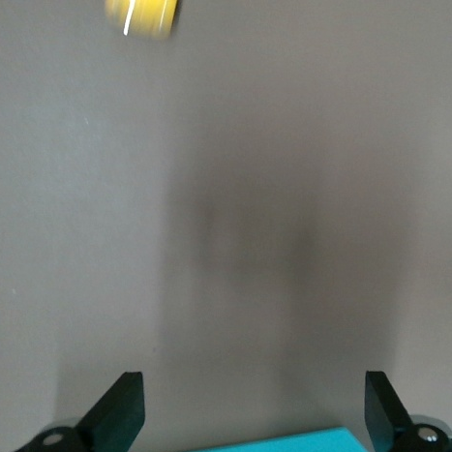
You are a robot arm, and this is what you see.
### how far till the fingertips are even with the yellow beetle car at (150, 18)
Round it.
~0.14 m

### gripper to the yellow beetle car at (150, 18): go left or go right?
left

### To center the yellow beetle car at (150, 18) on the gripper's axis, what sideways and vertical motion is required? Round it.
0.09 m left / 0.22 m up

